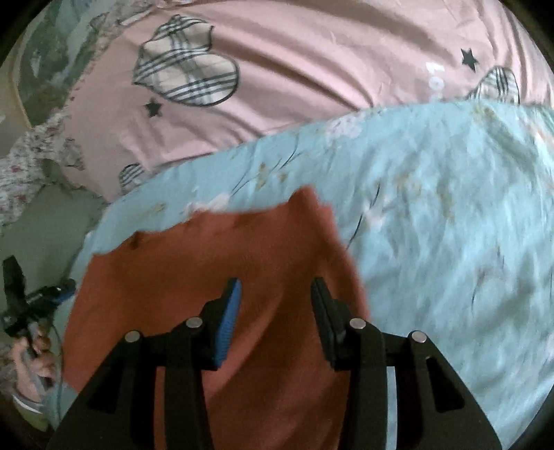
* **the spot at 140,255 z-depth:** 0.265 metres
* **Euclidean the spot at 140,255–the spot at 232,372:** 0.220 metres
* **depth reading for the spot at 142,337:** 0.068 metres
